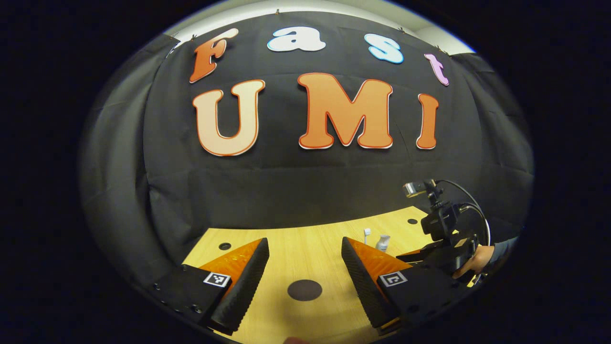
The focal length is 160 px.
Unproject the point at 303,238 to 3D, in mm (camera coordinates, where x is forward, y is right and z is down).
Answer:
(594, -6, 300)

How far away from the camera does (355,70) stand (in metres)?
0.436

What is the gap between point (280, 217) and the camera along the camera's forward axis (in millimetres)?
633

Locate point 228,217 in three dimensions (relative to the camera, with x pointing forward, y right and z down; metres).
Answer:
(0.615, -0.351, 0.221)

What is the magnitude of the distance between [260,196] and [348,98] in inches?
21.37

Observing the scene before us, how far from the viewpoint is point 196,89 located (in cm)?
41.7

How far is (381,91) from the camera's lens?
465mm

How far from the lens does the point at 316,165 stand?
56.1 centimetres

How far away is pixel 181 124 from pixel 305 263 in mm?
791

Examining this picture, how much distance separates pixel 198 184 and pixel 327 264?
2.052 feet

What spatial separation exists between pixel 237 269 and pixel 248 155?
50.1cm

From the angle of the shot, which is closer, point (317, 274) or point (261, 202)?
point (317, 274)

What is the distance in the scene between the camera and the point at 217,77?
1.352 ft

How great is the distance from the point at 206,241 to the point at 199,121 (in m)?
0.591

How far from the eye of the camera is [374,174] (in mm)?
594

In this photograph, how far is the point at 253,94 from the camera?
45.5 centimetres

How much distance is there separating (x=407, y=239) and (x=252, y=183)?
0.690 metres

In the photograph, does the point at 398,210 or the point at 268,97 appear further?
the point at 398,210

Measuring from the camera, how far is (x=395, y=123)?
51.6 centimetres

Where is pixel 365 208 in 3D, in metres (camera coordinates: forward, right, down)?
(0.656, 0.279, 0.175)
